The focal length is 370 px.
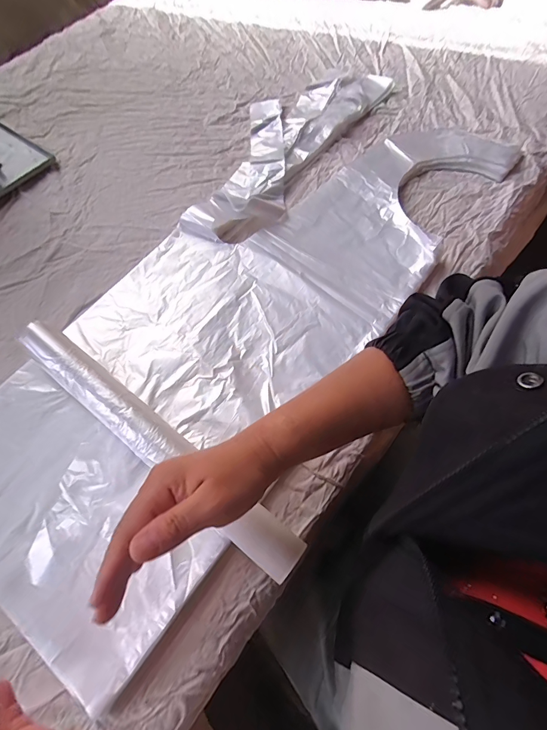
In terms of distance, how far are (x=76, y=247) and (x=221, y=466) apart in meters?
0.436

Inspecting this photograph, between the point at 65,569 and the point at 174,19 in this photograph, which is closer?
the point at 65,569

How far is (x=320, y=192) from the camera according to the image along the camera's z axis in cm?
53.0

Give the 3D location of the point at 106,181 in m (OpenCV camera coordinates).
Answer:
(-0.258, -0.283, 0.575)

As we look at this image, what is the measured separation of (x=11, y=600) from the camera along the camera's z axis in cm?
33.4

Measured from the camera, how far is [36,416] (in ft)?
1.330

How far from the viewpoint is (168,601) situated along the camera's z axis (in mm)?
326

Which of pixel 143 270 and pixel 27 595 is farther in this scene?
pixel 143 270

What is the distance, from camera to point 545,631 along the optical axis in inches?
7.19

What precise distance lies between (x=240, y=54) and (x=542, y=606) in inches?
35.35

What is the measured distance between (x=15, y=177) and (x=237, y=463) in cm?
62.4

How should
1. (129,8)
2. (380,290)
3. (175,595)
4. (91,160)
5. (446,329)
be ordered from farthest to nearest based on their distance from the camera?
(129,8) > (91,160) > (380,290) > (175,595) > (446,329)

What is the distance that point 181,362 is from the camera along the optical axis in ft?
1.406

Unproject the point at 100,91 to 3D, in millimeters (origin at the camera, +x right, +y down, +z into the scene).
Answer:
(-314, -494, 672)

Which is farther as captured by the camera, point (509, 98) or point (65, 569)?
point (509, 98)

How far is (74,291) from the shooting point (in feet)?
1.603

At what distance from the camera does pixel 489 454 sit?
176mm

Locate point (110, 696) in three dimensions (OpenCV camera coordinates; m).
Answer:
(-0.131, 0.266, 0.298)

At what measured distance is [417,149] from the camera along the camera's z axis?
0.552 metres

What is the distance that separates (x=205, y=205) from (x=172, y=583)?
17.75 inches

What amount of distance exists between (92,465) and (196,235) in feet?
1.021

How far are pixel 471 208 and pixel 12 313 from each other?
0.630 m

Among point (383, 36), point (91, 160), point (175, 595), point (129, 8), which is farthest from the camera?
point (129, 8)
